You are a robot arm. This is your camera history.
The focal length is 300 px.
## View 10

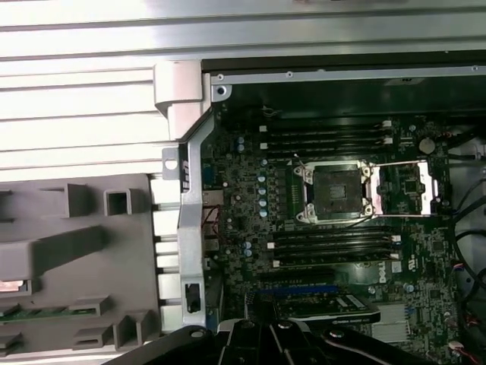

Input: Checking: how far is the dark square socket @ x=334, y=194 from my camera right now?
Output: 362 millimeters
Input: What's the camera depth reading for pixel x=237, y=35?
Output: 384 millimeters
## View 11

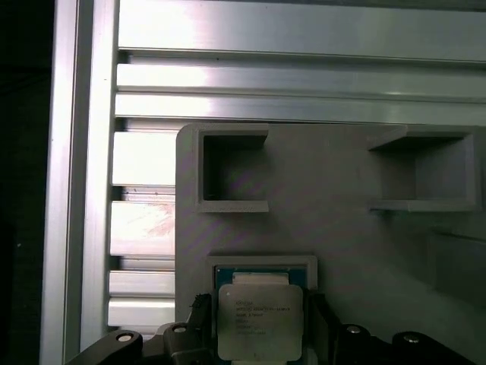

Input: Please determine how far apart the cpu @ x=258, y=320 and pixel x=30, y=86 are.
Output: 1187 millimeters
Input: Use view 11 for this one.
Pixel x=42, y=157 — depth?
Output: 997 millimeters
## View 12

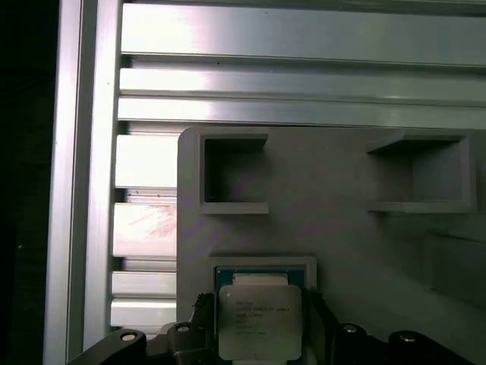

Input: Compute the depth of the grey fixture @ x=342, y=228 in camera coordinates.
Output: 171 millimeters
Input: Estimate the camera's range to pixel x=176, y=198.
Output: 178 millimeters
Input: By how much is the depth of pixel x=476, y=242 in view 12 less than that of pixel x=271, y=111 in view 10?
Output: 194 millimeters
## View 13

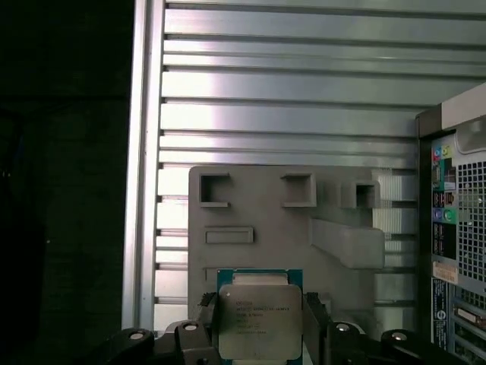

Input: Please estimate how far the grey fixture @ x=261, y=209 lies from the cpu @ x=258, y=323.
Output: 206 millimeters
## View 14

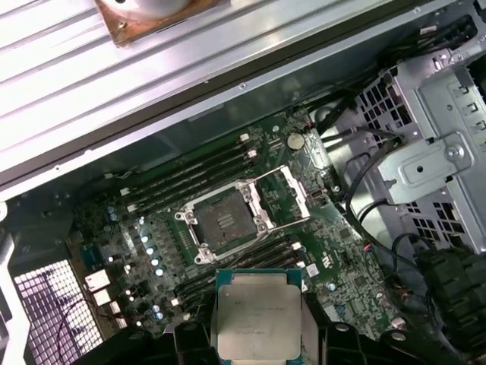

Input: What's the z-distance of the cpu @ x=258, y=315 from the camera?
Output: 153 millimeters
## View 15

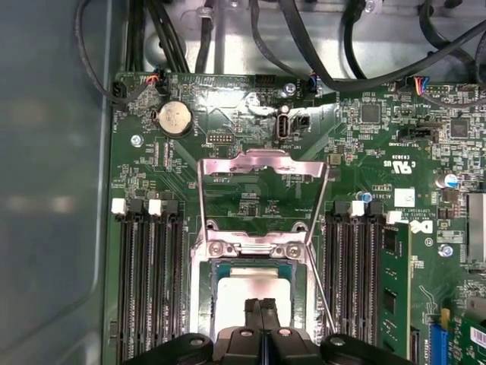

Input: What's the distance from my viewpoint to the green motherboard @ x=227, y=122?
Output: 189 millimeters
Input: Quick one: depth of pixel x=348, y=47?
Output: 200 millimeters
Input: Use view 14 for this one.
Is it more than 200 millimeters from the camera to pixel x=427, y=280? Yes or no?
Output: yes
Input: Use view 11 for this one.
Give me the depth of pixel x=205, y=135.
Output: 133 millimeters
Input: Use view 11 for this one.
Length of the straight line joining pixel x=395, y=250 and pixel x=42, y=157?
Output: 1128 millimeters
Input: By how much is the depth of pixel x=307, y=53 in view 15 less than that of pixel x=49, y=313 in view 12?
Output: 24 millimeters
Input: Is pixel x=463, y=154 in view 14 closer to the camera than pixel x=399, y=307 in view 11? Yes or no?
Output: no
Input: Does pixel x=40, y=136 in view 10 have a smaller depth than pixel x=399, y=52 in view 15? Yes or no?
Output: no
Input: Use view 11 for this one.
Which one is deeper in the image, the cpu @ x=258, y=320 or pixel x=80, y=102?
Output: pixel x=80, y=102
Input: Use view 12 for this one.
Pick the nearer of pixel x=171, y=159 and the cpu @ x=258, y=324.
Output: the cpu @ x=258, y=324
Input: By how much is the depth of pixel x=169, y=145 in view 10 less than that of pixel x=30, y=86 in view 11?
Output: 620 millimeters
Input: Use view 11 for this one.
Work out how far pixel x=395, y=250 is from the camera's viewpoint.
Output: 168 millimeters
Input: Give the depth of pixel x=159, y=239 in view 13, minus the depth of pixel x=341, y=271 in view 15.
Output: 173 millimeters
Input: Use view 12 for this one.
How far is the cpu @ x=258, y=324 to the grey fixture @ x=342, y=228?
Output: 69 millimeters
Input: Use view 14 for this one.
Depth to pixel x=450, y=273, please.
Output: 279 millimeters
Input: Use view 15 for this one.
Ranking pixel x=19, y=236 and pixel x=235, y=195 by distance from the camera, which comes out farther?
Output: pixel x=235, y=195
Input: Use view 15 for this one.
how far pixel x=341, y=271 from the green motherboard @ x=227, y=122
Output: 116 millimeters
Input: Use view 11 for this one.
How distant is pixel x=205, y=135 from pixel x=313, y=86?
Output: 82 millimeters
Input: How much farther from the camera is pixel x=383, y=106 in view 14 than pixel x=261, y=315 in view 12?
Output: 170 millimeters
